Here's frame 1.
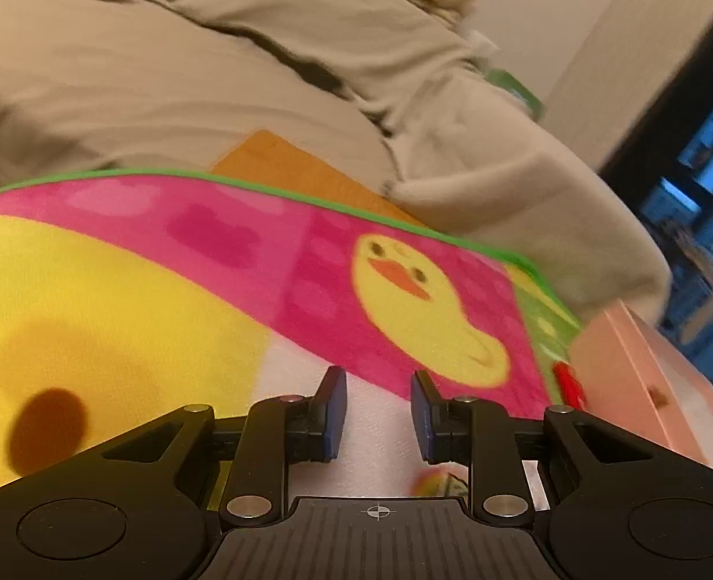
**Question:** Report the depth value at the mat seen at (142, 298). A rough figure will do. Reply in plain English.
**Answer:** The distance between the camera and the mat seen at (142, 298) comes out to 15 centimetres.

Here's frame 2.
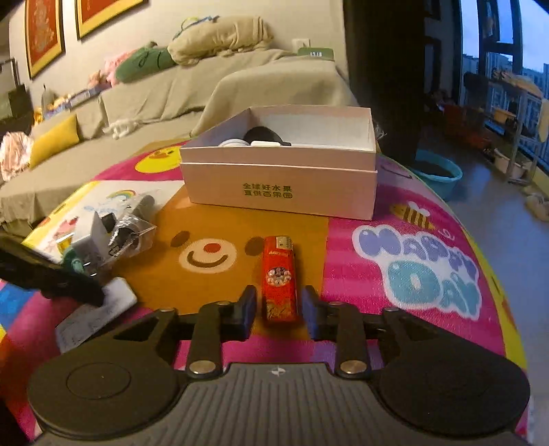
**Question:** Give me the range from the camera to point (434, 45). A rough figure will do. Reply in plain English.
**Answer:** The camera is separated from point (434, 45) by 220 centimetres.

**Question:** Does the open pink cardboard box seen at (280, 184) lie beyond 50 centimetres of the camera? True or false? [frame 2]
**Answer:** false

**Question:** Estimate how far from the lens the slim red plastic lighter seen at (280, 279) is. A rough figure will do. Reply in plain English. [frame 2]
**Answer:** The slim red plastic lighter seen at (280, 279) has a depth from the camera of 17 centimetres.

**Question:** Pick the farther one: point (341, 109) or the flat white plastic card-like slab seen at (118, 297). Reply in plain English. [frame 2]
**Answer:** In terms of distance to the camera, between point (341, 109) and the flat white plastic card-like slab seen at (118, 297) the larger belongs to point (341, 109).

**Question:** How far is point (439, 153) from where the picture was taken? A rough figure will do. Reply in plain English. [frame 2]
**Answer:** Measured from the camera, point (439, 153) is 173 centimetres away.

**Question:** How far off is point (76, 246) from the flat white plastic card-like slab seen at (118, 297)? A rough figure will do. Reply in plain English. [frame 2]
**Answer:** The distance from the flat white plastic card-like slab seen at (118, 297) to point (76, 246) is 6 centimetres.

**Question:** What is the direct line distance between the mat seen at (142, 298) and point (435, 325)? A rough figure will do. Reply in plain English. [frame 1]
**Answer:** The Euclidean distance from the mat seen at (142, 298) to point (435, 325) measures 17 centimetres.

